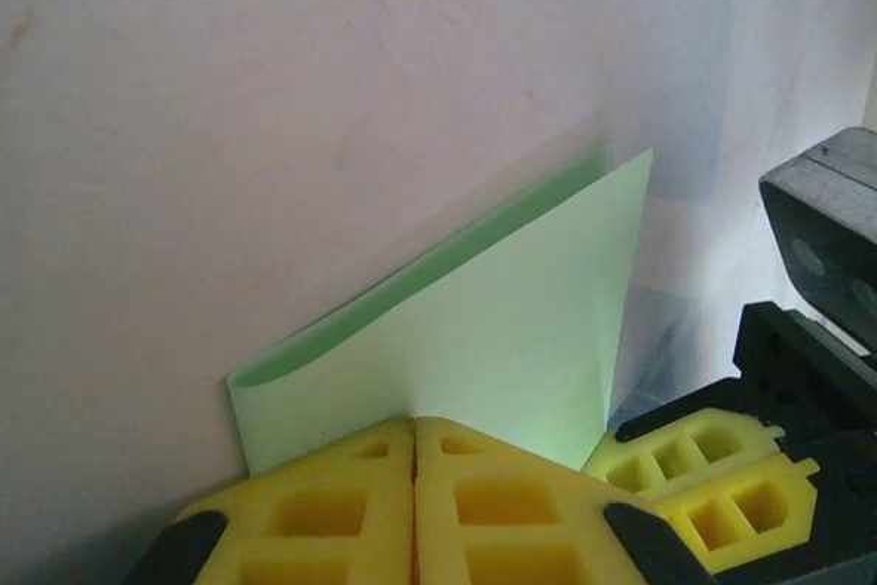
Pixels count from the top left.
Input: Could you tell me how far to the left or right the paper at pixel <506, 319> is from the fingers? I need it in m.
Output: 0.018 right
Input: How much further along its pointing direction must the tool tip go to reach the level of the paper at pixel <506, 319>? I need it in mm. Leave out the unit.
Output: 23
